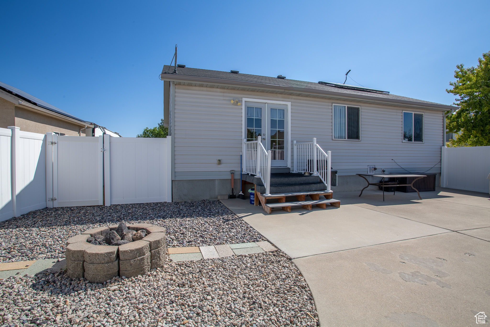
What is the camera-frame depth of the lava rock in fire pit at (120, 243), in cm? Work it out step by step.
Edges: (110, 244), (130, 242)
True size across the line of sight ≈ 19.9 cm
Size in the image = √((130 − 110)² + (244 − 242)²) = 20 px
Focal length ≈ 230 px
Depth = focal length × true size / size in the image = 230 × 19.9 / 20 = 228.8 cm
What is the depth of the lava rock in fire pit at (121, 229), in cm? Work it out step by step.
Edges: (123, 220), (121, 239)
True size across the line of sight ≈ 20.1 cm
Size in the image = √((123 − 121)² + (239 − 220)²) = 19 px
Depth = focal length × true size / size in the image = 230 × 20.1 / 19 = 243.3 cm
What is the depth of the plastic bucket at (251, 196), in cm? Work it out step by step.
Edges: (251, 188), (253, 204)
True size across the line of sight ≈ 39.7 cm
Size in the image = √((253 − 251)² + (204 − 188)²) = 16 px
Depth = focal length × true size / size in the image = 230 × 39.7 / 16 = 570.7 cm
